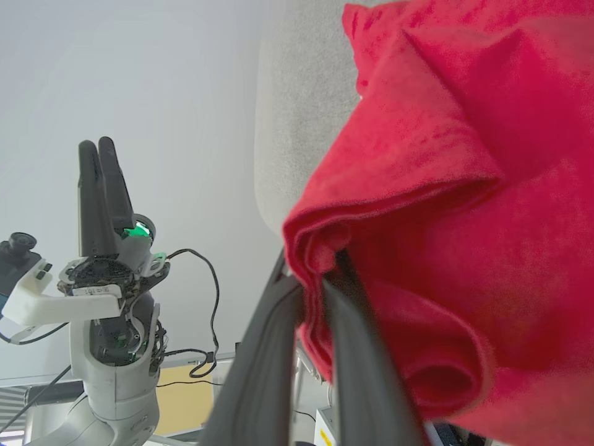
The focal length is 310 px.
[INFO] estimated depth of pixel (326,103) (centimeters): 27
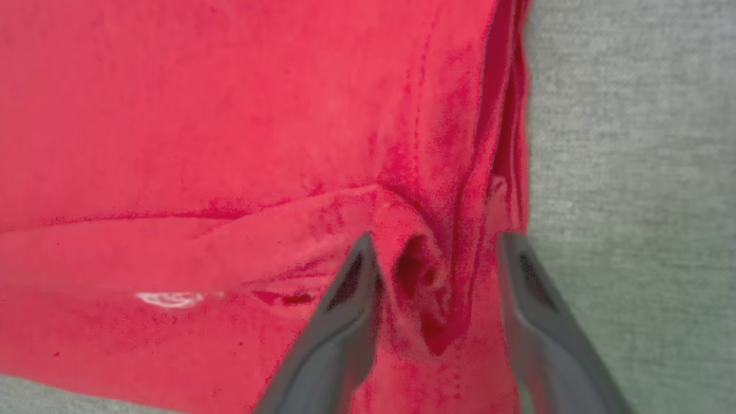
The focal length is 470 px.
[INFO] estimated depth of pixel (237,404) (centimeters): 14
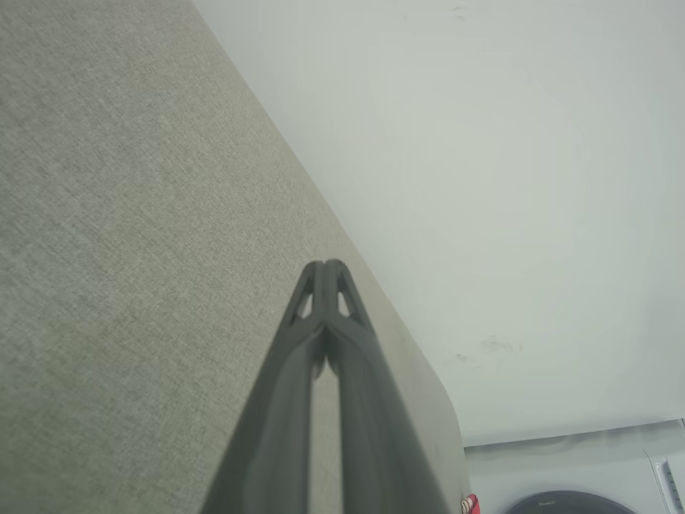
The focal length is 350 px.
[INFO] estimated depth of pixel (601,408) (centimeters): 103
